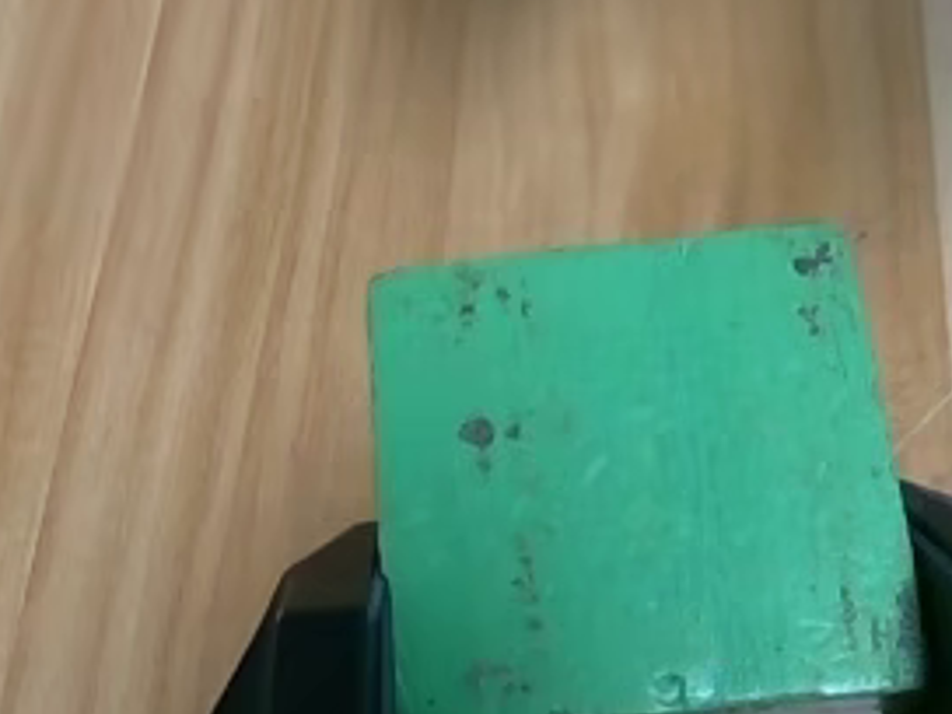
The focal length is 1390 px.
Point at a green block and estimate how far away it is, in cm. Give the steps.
Pixel: (635, 463)
Edge pixels: (383, 545), (898, 490)
Span in pixels = sqrt((898 - 383)^2 + (545 - 490)^2) = 518 px
True span ≈ 4.2 cm
Distance from the camera = focal length * true span / span in pixels = 1390 * 4.2 / 518 = 11.3 cm
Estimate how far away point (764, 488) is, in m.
0.112
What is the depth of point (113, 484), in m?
0.218
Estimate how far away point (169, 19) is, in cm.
25.6
